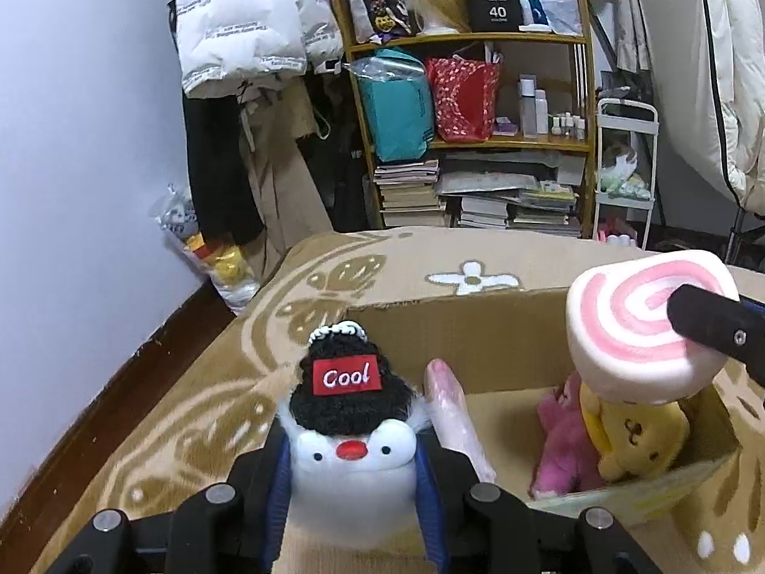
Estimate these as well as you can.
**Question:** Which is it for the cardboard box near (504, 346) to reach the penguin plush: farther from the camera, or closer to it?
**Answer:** closer

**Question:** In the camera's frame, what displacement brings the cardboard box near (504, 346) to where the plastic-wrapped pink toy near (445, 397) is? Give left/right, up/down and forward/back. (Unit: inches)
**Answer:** left by 2 in, then down by 1 in, then back by 1 in

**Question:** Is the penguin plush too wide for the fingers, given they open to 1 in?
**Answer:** yep

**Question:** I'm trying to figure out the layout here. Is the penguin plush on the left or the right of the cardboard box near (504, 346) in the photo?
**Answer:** left

